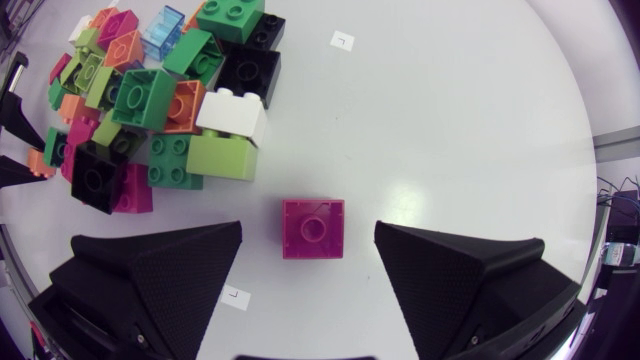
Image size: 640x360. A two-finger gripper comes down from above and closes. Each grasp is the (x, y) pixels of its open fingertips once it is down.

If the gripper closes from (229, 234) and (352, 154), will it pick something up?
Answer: No

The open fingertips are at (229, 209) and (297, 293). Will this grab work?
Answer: No

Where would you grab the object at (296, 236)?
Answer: [[263, 224], [352, 223]]

